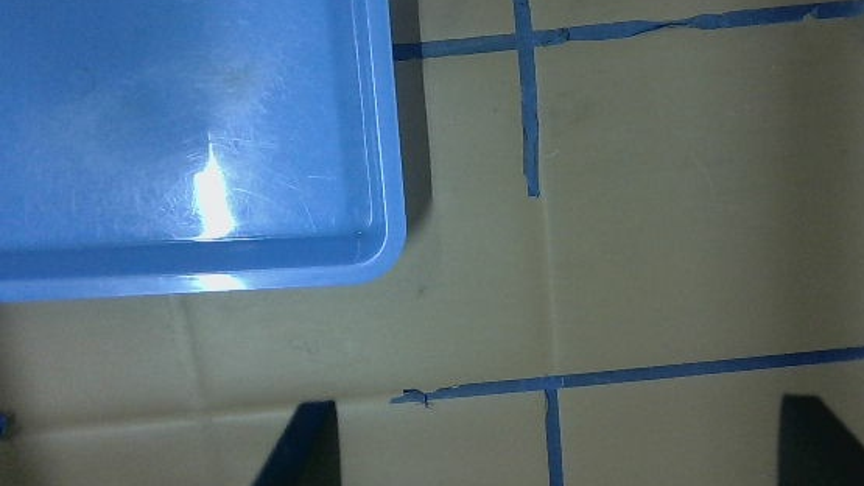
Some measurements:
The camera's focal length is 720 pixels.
Tell me whether the tray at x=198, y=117 sits left of the fingers. Reply YES or NO.
YES

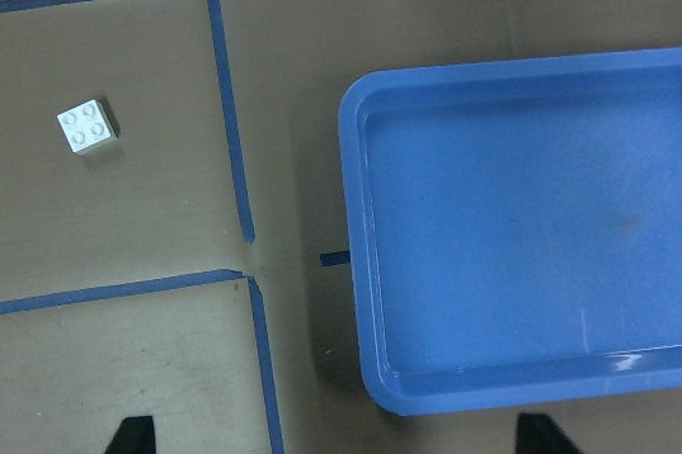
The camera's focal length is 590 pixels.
Tell me whether the tray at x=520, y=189 sits left of the fingers. Reply YES or NO.
NO

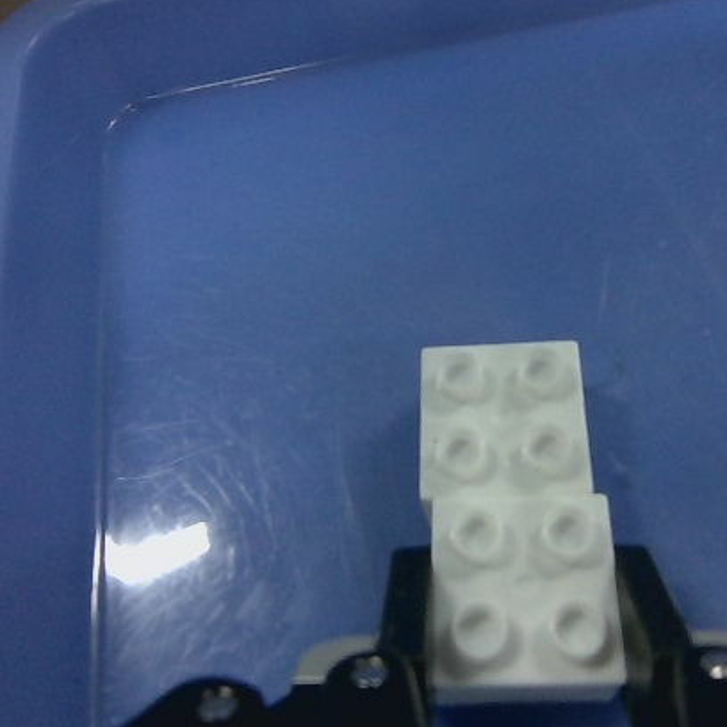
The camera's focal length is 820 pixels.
Tell me whether the tray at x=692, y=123 sits left of the fingers. Reply YES or NO.
NO

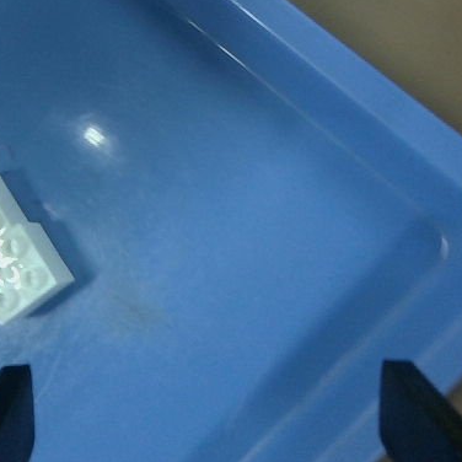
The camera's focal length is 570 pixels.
Tell me whether the tray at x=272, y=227 sits left of the fingers. Reply YES or NO.
NO

